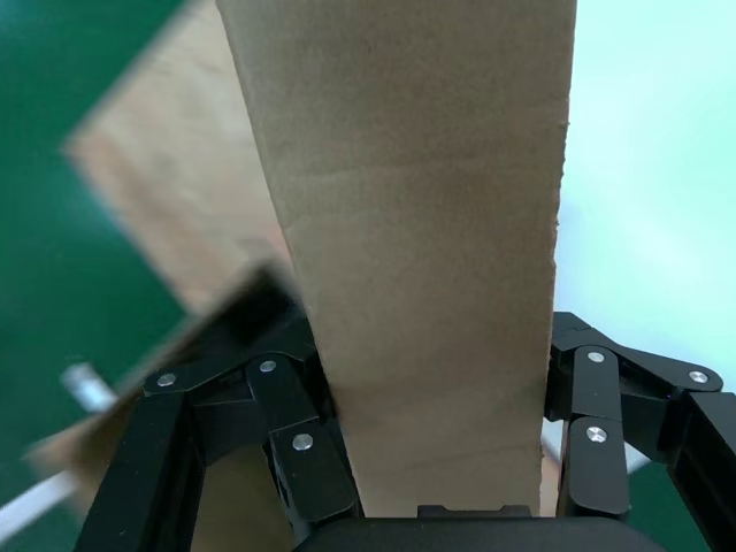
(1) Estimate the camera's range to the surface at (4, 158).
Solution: Approximately 574 mm.
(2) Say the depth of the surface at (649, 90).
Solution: I'd say 426 mm.
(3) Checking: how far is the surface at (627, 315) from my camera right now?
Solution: The surface at (627, 315) sits about 485 mm away.
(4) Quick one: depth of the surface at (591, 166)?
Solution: That's 454 mm.
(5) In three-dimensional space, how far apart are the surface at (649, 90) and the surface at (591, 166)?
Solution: Close to 79 mm.
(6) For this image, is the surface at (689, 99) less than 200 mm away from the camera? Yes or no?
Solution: no
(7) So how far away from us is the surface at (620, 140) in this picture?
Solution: Its depth is about 443 mm.
